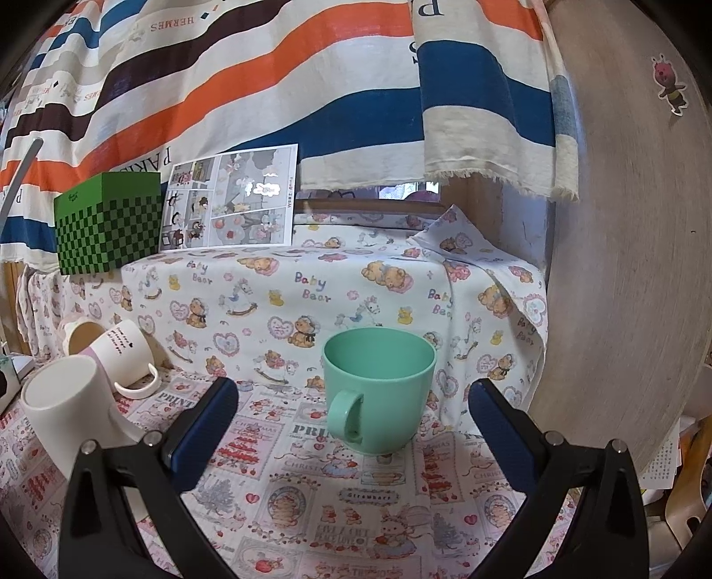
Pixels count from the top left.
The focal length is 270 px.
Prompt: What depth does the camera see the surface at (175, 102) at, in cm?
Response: Its depth is about 30.2 cm.

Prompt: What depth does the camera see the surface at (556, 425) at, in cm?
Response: Its depth is about 19.5 cm.

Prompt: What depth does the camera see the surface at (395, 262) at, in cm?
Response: Its depth is about 26.1 cm.

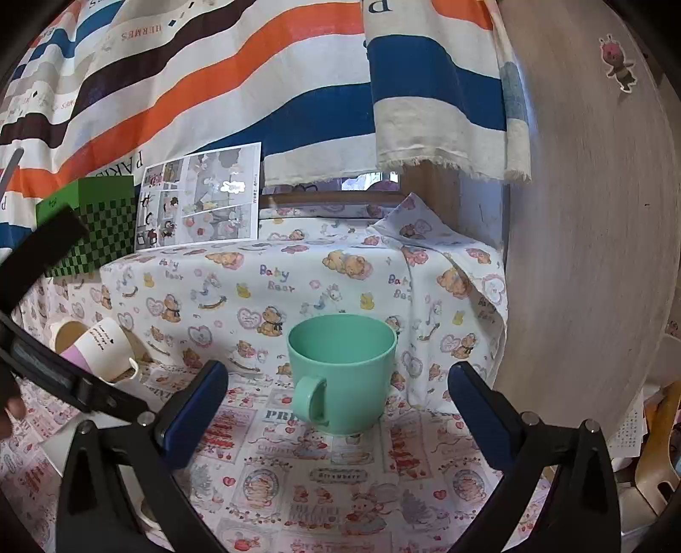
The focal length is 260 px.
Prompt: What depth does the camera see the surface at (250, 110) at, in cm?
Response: Its depth is about 31.2 cm.

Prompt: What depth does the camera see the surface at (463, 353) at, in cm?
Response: Its depth is about 29.4 cm.

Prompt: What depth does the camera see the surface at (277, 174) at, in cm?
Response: Its depth is about 31.8 cm.

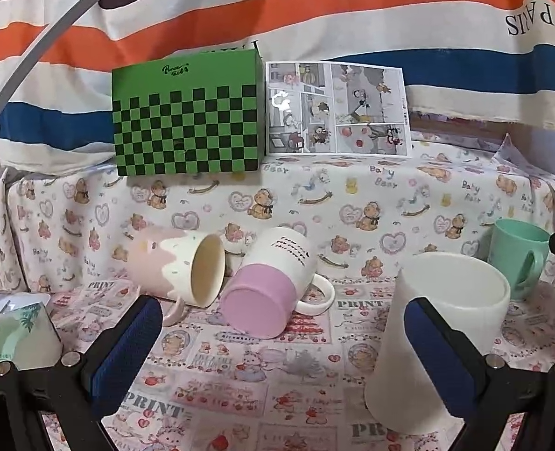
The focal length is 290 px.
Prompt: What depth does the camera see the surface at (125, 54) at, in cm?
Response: Its depth is about 31.5 cm.

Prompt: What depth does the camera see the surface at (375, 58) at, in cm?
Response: Its depth is about 39.7 cm.

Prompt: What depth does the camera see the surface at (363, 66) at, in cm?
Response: Its depth is about 39.7 cm.

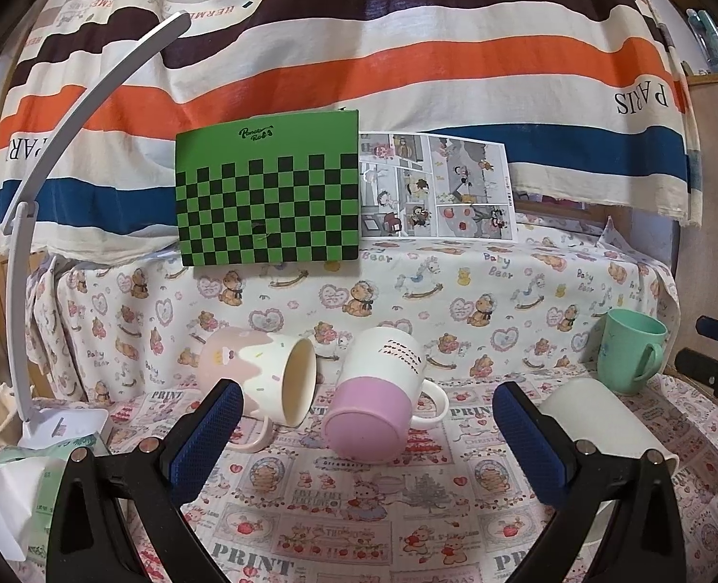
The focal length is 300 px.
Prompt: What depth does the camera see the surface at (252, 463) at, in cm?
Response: Its depth is about 19.7 cm.

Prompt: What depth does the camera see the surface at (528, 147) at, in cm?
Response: Its depth is about 34.3 cm.

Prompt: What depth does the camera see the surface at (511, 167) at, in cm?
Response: Its depth is about 37.2 cm.

